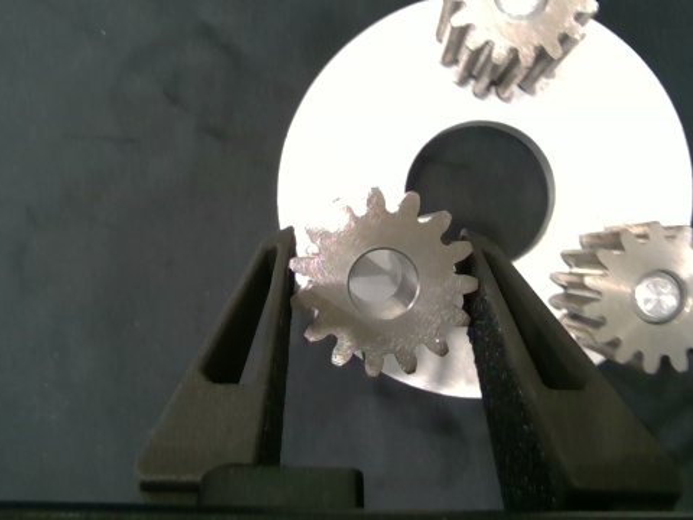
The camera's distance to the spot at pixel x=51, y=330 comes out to 7.1 inches.
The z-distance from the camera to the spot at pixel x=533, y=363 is 3.6 inches.
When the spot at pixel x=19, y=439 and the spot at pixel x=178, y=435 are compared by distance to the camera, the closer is the spot at pixel x=178, y=435.
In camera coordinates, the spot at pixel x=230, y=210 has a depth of 7.0 inches.
